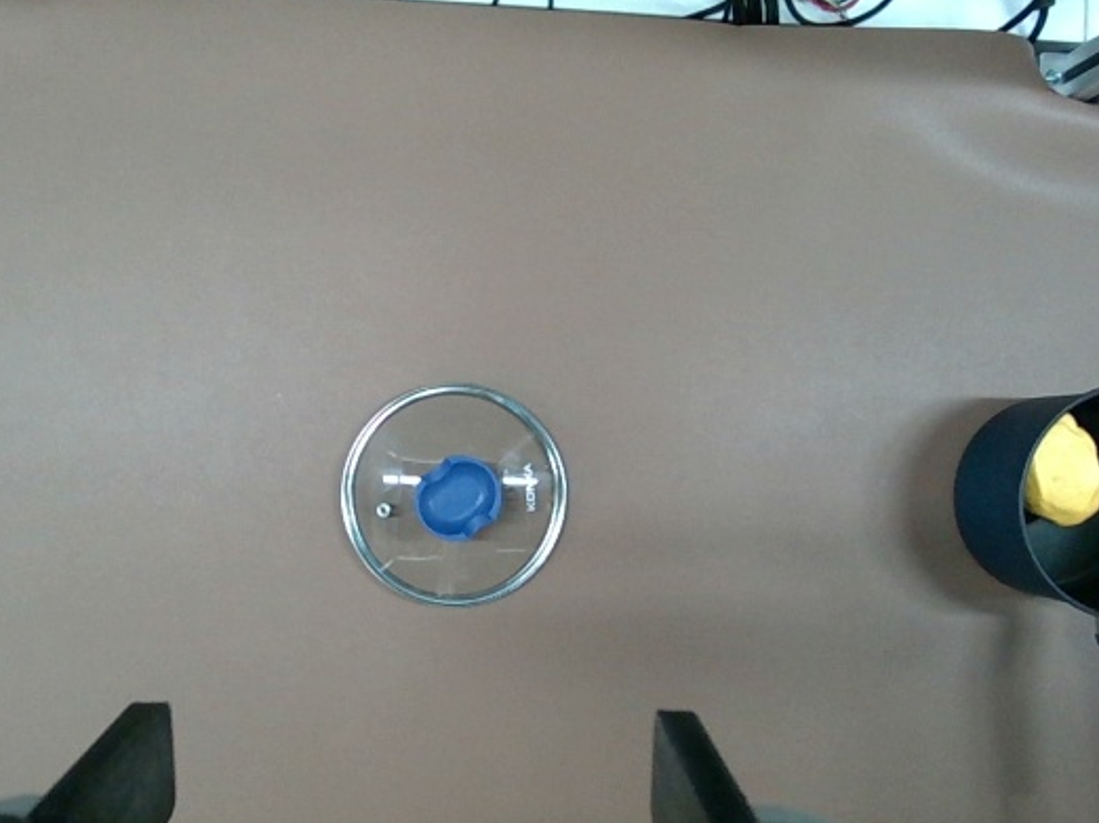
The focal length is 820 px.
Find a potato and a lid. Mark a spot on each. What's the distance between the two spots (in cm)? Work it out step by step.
Potato: pixel (1066, 468), depth ~ 61.2 cm
Lid: pixel (455, 493), depth ~ 58.2 cm
Difference in the image plane ~ 46.2 cm
Depth difference = 61.2 - 58.2 = 3.0 cm
Total distance = sqrt(difference in the image plane**2 + depth difference**2) = sqrt(46.2**2 + 3.0**2) = 46.3 cm
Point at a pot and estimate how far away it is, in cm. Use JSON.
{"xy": [1017, 514], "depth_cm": 57.8}
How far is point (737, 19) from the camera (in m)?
0.653
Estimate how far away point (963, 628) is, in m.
0.654
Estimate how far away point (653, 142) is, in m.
0.647
